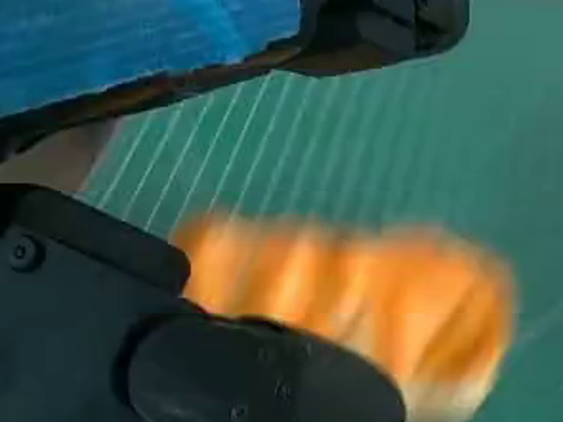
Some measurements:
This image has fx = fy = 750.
camera depth of the point at (x=304, y=184) (cm): 30.7
camera depth of the long bread seen at (x=359, y=312) (cm): 21.7
camera depth of the point at (x=249, y=407) (cm): 10.3
camera depth of the point at (x=285, y=216) (cm): 29.7
camera depth of the point at (x=296, y=256) (cm): 23.3
camera depth of the point at (x=292, y=262) (cm): 23.1
further back: the point at (x=508, y=247) or the point at (x=439, y=350): point at (x=508, y=247)
distance between the long bread seen at (x=359, y=312) and the point at (x=296, y=256) (cm): 2.8
